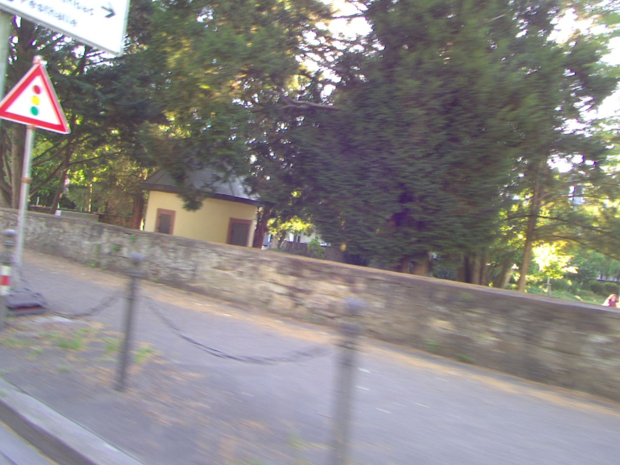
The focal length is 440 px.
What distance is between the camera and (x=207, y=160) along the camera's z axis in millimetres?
9065

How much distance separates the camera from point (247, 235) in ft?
51.8

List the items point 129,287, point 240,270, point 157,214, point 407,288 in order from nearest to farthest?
point 407,288, point 240,270, point 129,287, point 157,214

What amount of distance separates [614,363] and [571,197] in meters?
13.9

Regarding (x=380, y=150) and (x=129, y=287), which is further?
(x=380, y=150)

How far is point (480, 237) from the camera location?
858cm

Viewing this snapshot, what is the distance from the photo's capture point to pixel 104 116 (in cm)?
1247

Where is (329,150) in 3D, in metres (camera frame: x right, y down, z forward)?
(0.40, -1.61, 8.96)

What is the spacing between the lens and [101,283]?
7.70 meters

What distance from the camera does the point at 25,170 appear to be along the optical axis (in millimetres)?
14412

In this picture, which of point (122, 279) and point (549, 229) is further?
point (549, 229)

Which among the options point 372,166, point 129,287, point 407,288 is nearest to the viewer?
point 407,288

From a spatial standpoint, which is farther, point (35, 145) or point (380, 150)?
point (35, 145)

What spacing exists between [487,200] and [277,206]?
14.7ft

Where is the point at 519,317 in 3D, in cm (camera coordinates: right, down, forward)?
(233, 91, 481)

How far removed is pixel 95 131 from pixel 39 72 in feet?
27.7

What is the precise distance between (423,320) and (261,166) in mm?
6990

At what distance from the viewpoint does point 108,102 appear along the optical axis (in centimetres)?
1177

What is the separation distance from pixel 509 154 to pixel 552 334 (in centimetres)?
485

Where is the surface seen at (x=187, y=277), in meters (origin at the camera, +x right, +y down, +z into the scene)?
(-2.15, 0.76, 7.72)

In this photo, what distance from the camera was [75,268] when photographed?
904cm

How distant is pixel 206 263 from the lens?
24.7 feet

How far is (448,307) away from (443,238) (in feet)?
11.5
